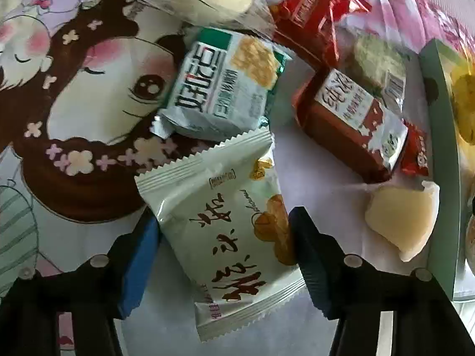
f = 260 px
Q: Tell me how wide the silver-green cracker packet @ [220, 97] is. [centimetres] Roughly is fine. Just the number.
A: 5
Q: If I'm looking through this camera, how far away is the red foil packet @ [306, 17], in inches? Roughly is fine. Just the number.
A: 6
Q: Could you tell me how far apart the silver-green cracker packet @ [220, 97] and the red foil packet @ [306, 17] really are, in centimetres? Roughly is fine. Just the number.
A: 8
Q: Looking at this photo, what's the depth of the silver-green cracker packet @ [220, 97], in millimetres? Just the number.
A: 123
